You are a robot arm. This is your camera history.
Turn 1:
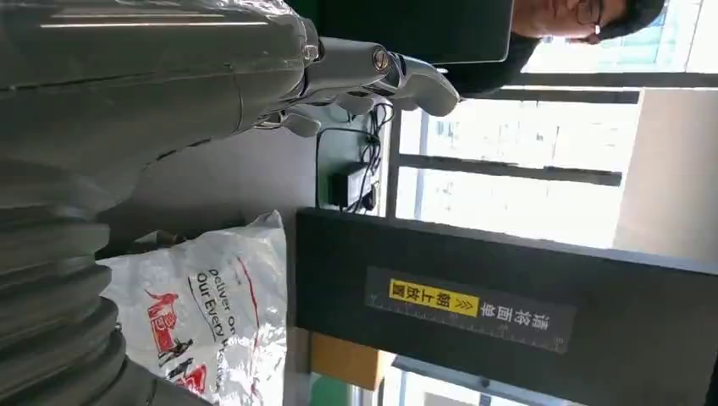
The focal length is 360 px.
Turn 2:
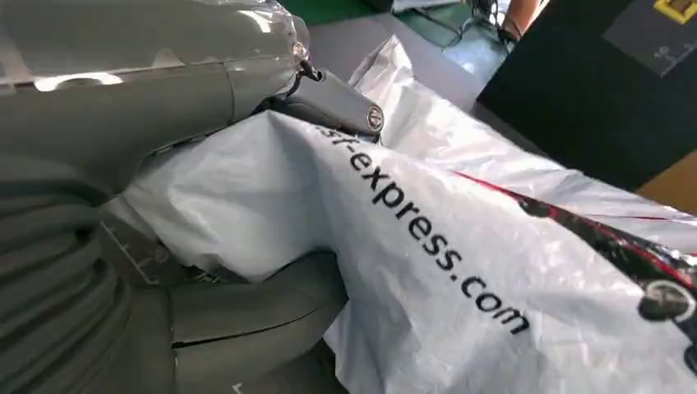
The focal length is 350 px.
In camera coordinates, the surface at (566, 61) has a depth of 0.25 m.
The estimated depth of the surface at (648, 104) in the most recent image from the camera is 0.23 m.
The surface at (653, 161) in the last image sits 0.23 m from the camera.
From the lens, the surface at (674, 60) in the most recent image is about 0.21 m away.
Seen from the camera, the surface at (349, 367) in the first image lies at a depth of 0.47 m.
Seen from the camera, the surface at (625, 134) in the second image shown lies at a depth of 0.24 m.
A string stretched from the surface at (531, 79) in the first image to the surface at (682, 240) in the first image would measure 0.97 m.
